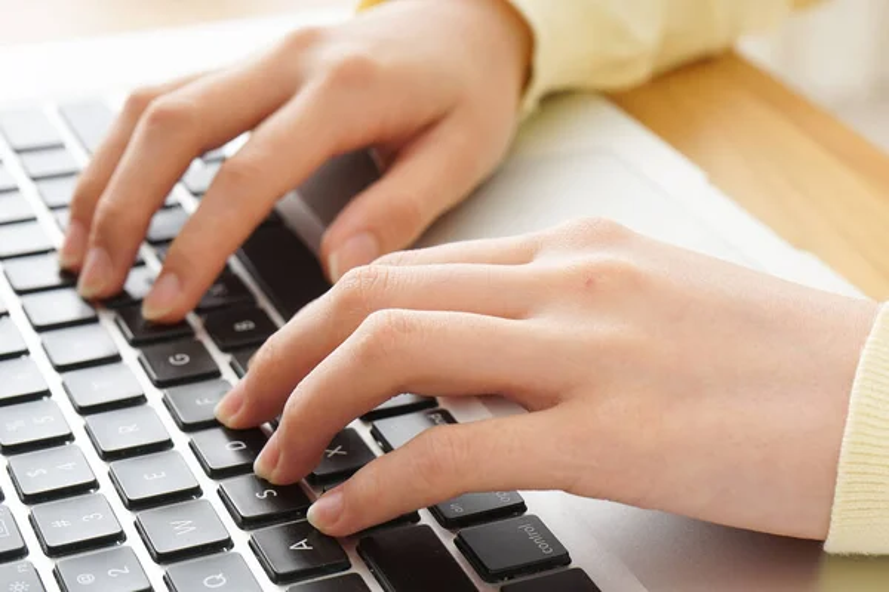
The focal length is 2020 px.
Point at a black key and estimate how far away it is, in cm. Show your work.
Position in the image: (511, 548)
Edge pixels: (457, 546), (566, 551)
Size in the image = sqrt((566 - 457)^2 + (551 - 546)^2) = 109 px
Actual size: about 1.7 cm
Depth = focal length * actual size / size in the image = 2020 * 1.7 / 109 = 31.5 cm
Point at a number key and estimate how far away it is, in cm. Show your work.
Position in the image: (76, 524)
Edge pixels: (34, 527), (119, 523)
Size in the image = sqrt((119 - 34)^2 + (527 - 523)^2) = 85 px
Actual size: about 1.3 cm
Depth = focal length * actual size / size in the image = 2020 * 1.3 / 85 = 30.9 cm
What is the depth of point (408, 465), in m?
0.318
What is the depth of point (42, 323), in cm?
37.5
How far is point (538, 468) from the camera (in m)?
0.319
